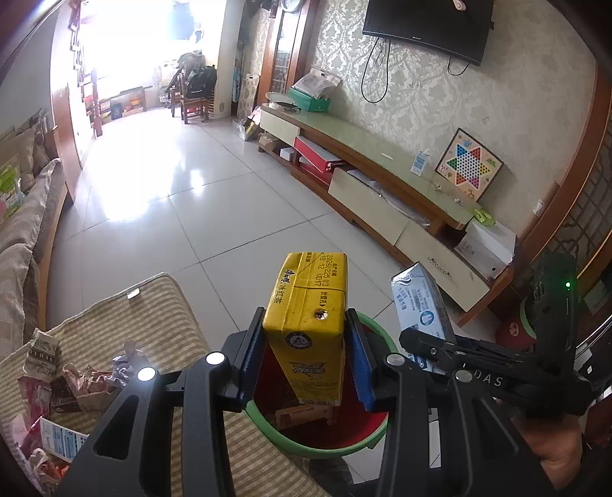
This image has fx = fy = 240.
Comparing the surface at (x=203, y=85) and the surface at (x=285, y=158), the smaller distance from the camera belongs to the surface at (x=285, y=158).
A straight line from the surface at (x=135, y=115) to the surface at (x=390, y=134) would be 3.85 m long.
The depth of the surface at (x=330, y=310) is 0.10 m.
